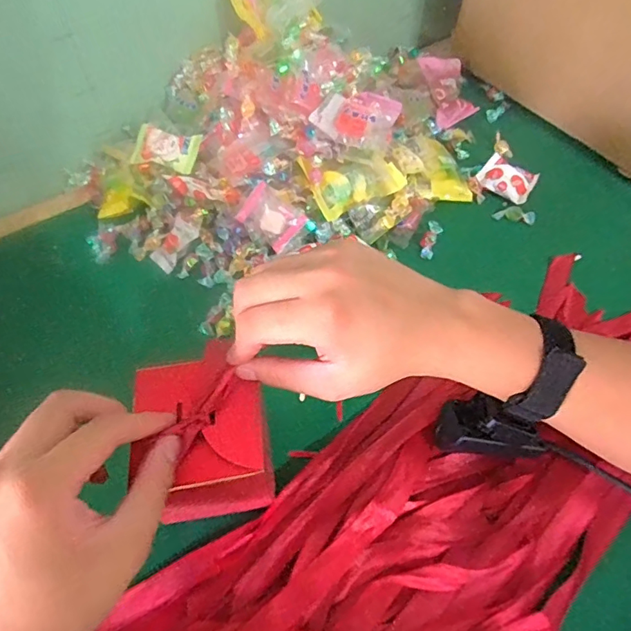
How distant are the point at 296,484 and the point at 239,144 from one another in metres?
0.314

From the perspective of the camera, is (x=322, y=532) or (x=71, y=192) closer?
(x=322, y=532)

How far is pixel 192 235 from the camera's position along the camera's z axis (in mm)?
471

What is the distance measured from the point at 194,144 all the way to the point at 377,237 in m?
0.202

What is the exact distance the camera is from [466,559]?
31.0 cm

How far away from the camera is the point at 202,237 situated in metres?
0.484

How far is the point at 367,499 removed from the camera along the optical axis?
322 mm

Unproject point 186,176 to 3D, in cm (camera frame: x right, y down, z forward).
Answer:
(-12.2, -13.1, 46.3)

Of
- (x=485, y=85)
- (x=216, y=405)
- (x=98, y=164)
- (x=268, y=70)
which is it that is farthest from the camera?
(x=485, y=85)

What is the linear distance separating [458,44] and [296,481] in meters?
0.606

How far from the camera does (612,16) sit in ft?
1.571

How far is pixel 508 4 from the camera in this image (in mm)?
565

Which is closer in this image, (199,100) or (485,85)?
(199,100)

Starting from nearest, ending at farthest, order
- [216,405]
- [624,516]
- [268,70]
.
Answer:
[216,405]
[624,516]
[268,70]

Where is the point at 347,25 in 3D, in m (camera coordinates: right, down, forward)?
(0.040, -0.360, 0.608)

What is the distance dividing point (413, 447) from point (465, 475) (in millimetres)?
42

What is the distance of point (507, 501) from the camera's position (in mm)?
336

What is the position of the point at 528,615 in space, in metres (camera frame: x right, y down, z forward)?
(0.129, 0.182, 0.297)

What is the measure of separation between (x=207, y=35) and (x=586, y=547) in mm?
557

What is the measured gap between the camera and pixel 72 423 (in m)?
0.252

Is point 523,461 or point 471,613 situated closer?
point 471,613

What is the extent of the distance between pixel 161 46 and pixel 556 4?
415 mm

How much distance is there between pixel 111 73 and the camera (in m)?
0.491
